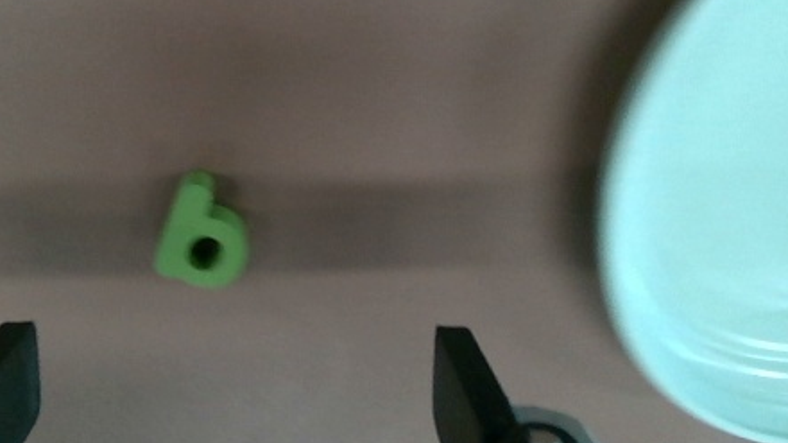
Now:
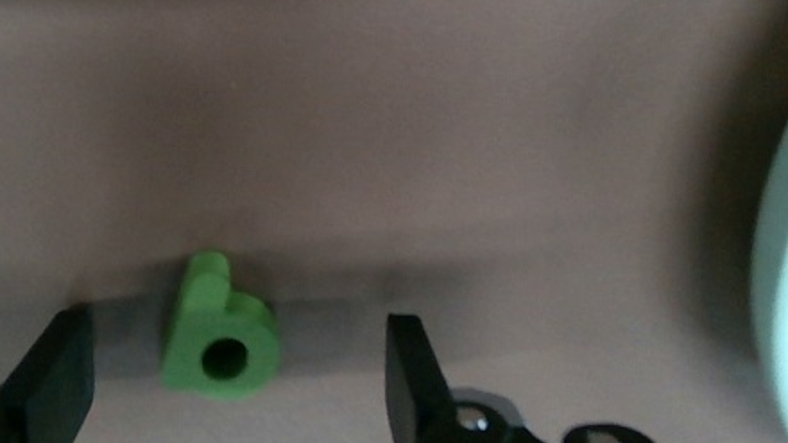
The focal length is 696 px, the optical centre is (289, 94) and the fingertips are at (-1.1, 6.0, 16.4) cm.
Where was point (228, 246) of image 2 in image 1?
[214, 168]
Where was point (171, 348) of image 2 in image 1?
[162, 243]
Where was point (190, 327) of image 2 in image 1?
[179, 227]
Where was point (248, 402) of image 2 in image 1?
[223, 292]
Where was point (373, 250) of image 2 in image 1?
[324, 181]
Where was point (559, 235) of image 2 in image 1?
[465, 180]
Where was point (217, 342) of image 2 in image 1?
[200, 240]
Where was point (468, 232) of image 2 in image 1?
[397, 173]
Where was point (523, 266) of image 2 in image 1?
[438, 202]
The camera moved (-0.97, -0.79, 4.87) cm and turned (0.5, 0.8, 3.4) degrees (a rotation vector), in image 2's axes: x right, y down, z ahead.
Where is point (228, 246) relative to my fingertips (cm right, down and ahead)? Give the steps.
In image 1: (214, 168)
Lens distortion: small
With the camera's turn undone = (214, 168) rotated by (-0.5, -0.8, -3.4) degrees = (209, 179)
Disparity in y = 179 − 246 = -67 px
Pixels from centre = 179 − 94 = 85 px
Depth = (focal length × move down − pixels from centre × move ahead) / disparity = (696 × (-0.79) − 85 × 4.87) / (-67) = (-549.84 − 413.95) / (-67) = -963.79 / (-67) = 14.4 cm
Right of the camera = (x − centre x) × depth / focal length = (228 − 289) × 14.4 / 696 = -1.3 cm
Down from the camera = (y − centre y) × depth / focal length = (246 − 94) × 14.4 / 696 = 3.1 cm
From the fingertips = (right, down, depth) − fingertips = (-1.3, 3.1, 14.4) − (-1.1, 6.0, 16.4) = (-0.2, -2.9, -2.0) cm
Between the fingers? no
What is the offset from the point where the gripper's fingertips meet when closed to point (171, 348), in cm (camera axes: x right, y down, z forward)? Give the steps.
In image 1: (162, 243)
Lens distortion: small
With the camera's turn undone = (162, 243) rotated by (-0.5, -0.8, -3.4) degrees = (161, 257)
Disparity in y = 257 − 348 = -91 px
Pixels from centre = 257 − 94 = 163 px
Depth = (focal length × move down − pixels from centre × move ahead) / disparity = (696 × (-0.79) − 163 × 4.87) / (-91) = (-549.84 − 793.81) / (-91) = -1343.65 / (-91) = 14.8 cm
Right of the camera = (x − centre x) × depth / focal length = (171 − 289) × 14.8 / 696 = -2.5 cm
Down from the camera = (y − centre y) × depth / focal length = (348 − 94) × 14.8 / 696 = 5.4 cm
From the fingertips = (right, down, depth) − fingertips = (-2.5, 5.4, 14.8) − (-1.1, 6.0, 16.4) = (-1.4, -0.6, -1.6) cm
Between the fingers? yes
